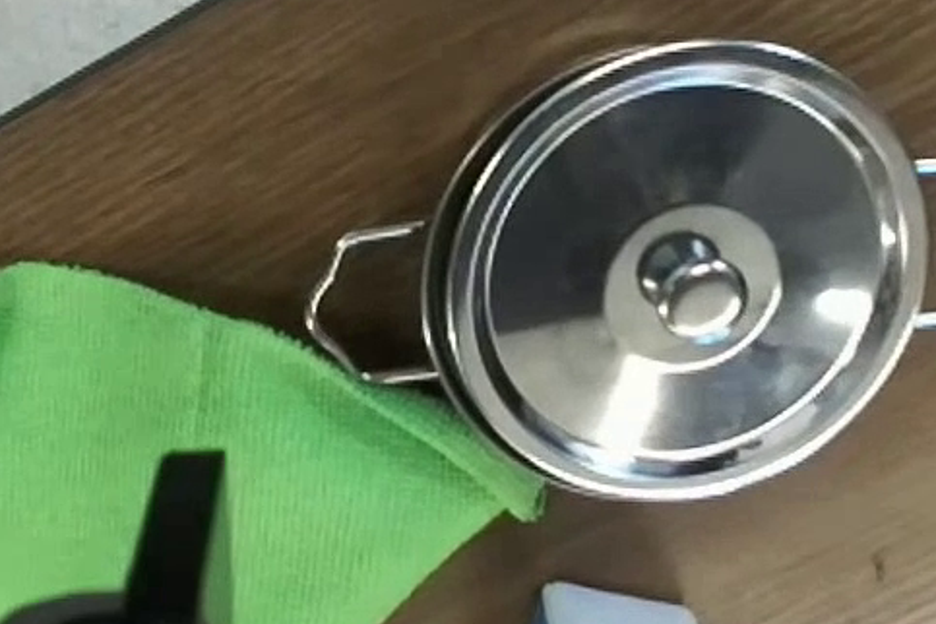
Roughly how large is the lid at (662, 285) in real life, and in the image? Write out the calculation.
Physical span ≈ 10.1 cm
Edges: (500, 439), (863, 97)
Span in the image = √((863 − 500)² + (439 − 97)²) = 499 px
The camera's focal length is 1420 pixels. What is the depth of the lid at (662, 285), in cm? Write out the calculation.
Distance from the camera = focal length × physical span ÷ span in the image = 1420 × 10.1 ÷ 499 = 28.7 cm
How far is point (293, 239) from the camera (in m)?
0.325
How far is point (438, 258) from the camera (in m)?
0.295
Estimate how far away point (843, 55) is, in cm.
31.3
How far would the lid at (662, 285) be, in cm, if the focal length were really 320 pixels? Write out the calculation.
Distance from the camera = focal length × physical span ÷ span in the image = 320 × 10.1 ÷ 499 = 6.5 cm
